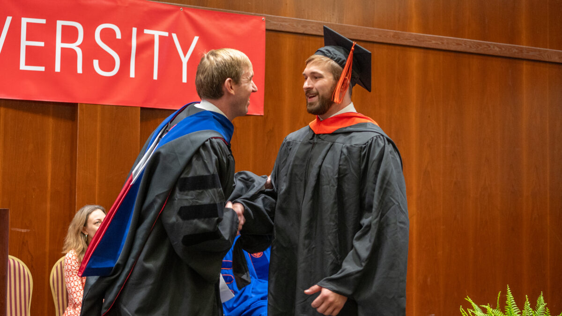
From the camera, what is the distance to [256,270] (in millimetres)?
3826

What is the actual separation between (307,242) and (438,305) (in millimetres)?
3431

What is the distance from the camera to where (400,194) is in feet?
7.23

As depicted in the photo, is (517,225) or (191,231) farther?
(517,225)

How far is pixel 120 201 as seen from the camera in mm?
2121

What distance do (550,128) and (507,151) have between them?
65 cm

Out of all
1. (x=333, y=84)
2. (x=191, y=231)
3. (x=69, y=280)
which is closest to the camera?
(x=191, y=231)

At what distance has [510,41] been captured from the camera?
18.3 feet

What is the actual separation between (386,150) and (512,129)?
3950 millimetres

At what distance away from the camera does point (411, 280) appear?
5.09 m

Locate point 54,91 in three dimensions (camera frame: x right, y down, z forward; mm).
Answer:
(-1758, -515, 4000)

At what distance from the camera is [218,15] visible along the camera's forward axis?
14.6ft

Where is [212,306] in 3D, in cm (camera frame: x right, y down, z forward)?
(-29, 64, 222)

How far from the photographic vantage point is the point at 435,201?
5.23 meters

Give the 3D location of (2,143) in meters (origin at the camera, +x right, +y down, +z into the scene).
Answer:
(-2.14, -0.12, 3.97)

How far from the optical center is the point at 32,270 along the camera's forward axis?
159 inches

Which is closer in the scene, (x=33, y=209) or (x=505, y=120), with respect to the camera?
(x=33, y=209)

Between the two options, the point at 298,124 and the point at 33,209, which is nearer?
the point at 33,209

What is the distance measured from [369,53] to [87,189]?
8.65ft

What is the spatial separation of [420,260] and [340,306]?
129 inches

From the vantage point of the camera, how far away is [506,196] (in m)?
5.55

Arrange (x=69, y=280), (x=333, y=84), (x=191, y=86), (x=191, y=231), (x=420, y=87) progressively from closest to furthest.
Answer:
(x=191, y=231), (x=333, y=84), (x=69, y=280), (x=191, y=86), (x=420, y=87)

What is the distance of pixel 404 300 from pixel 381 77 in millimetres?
3270
